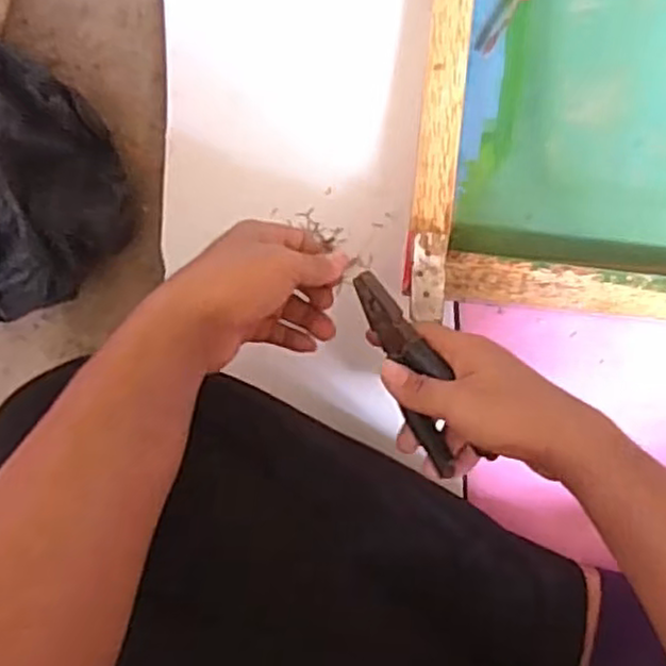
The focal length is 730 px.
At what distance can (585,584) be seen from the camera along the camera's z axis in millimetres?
525

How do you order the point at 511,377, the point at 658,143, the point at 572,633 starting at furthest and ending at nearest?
the point at 658,143 > the point at 572,633 > the point at 511,377

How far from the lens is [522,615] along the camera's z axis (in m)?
0.525

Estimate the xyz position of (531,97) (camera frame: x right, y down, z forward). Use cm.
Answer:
(16.7, -19.7, 59.3)

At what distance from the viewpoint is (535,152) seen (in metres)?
0.590

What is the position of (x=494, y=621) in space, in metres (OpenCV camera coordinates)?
(0.119, 0.211, 0.523)

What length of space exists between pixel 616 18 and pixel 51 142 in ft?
1.497

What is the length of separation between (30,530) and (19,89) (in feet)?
1.217

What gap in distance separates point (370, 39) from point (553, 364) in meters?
0.314

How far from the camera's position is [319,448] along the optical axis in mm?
544

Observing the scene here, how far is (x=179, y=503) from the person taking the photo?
1.668ft

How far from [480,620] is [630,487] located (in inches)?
7.83

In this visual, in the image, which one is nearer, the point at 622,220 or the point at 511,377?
the point at 511,377

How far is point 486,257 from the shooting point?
22.09 inches

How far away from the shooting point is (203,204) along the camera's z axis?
24.93 inches

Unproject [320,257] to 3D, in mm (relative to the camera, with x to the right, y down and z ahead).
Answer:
(-5, -49, 491)

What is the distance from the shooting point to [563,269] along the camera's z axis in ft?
1.807

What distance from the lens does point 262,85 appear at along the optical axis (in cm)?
63.1

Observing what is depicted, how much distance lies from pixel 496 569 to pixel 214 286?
0.290 meters

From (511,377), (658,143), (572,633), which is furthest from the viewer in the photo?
(658,143)

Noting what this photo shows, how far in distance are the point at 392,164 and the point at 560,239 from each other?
0.155 m

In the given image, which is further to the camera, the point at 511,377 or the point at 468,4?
the point at 468,4

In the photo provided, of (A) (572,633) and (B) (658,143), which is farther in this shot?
(B) (658,143)
